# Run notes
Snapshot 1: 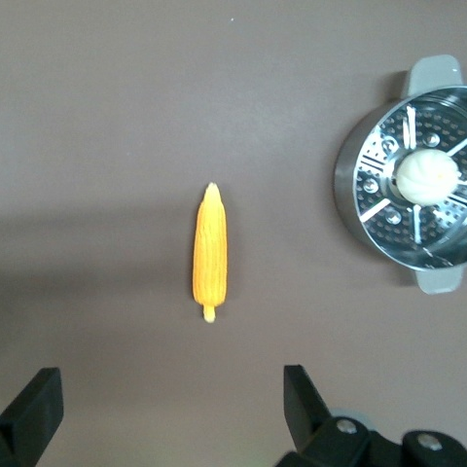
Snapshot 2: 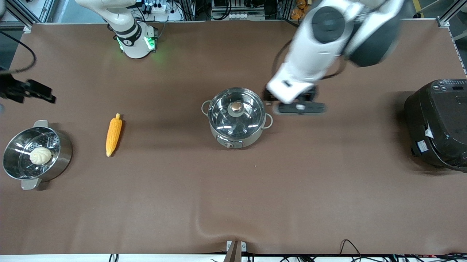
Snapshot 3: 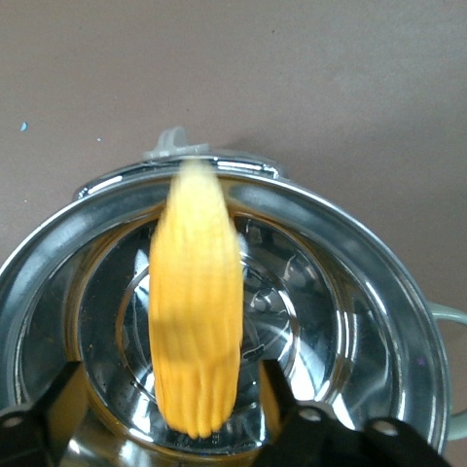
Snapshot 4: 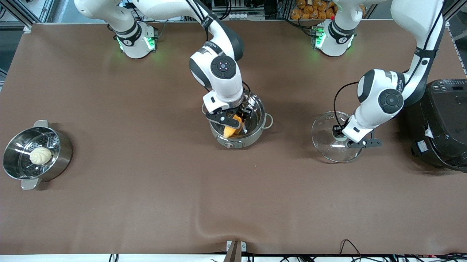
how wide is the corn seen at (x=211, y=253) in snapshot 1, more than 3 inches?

Nope

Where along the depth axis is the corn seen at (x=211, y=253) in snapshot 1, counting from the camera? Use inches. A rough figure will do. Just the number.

21

